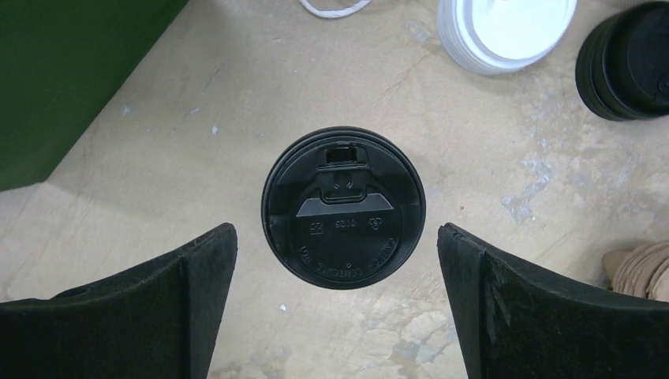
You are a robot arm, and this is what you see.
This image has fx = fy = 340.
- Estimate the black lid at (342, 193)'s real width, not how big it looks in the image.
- In reality, the black lid at (342, 193) is 85 millimetres wide.
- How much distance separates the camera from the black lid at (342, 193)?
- Looking through the camera, the black lid at (342, 193) is about 174 millimetres away.
